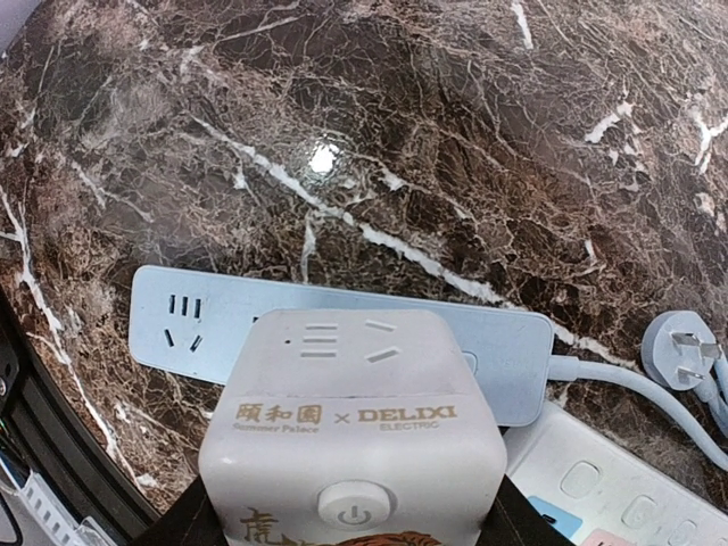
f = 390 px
The distance between the camera and the surface at x=618, y=173 comes out to 152 millimeters.
From the viewpoint of this photo, the surface at x=613, y=391 is 149 millimeters away.
The surface at x=572, y=167 lies at a distance from the surface at x=76, y=261 of about 266 millimeters.
Relative to the camera, the surface at x=178, y=286 sits at a depth of 147 millimeters.
In this image, the depth of the surface at x=572, y=167 is roughly 155 millimeters.
